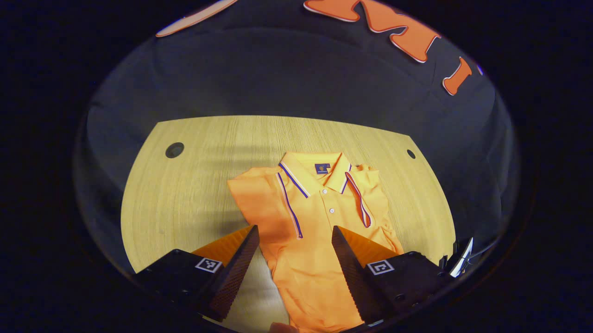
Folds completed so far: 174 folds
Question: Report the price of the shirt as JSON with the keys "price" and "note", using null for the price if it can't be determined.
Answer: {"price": null, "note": "The photo doesn't show what the shirt costs, so I can't tell."}

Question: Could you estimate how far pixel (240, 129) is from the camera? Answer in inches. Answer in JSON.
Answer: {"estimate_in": 15.9}

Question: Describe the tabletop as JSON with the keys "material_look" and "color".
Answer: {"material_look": "wood grain", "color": "light tan"}

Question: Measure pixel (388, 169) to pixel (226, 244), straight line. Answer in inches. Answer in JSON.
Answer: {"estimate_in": 19.3}

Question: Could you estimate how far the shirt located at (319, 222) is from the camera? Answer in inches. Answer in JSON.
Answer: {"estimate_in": 11.1}

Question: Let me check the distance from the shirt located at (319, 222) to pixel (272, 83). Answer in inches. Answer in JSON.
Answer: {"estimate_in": 15.4}

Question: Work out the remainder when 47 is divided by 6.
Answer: The remainder is 5.

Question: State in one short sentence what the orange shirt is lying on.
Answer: The orange shirt is lying on a wooden table.

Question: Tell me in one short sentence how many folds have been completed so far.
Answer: So far, 174 folds have been completed.

